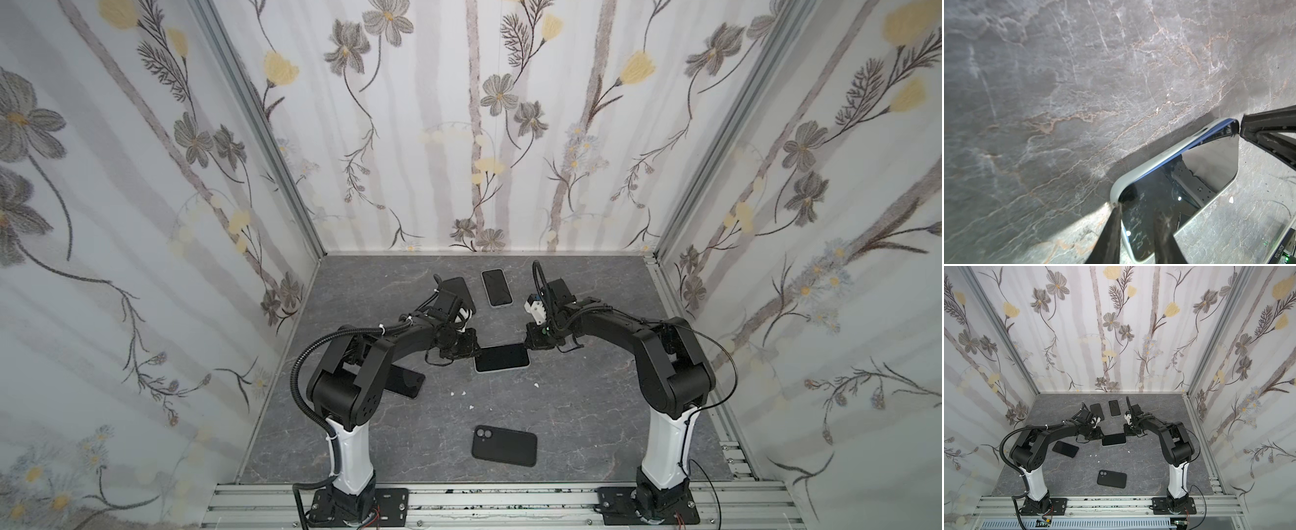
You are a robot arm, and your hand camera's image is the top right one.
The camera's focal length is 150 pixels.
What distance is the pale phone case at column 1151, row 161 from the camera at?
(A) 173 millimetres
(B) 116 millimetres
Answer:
(B) 116 millimetres
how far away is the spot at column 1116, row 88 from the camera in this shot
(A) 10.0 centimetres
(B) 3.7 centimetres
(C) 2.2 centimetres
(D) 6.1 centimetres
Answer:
(A) 10.0 centimetres
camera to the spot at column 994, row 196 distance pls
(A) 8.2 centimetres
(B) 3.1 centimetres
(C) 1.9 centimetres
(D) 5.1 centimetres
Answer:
(A) 8.2 centimetres
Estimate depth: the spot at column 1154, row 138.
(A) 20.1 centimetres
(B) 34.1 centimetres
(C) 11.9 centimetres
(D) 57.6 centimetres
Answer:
(C) 11.9 centimetres
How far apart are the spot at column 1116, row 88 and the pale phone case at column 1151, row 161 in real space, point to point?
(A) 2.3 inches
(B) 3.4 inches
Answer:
(A) 2.3 inches
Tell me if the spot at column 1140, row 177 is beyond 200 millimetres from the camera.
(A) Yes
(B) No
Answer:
(B) No
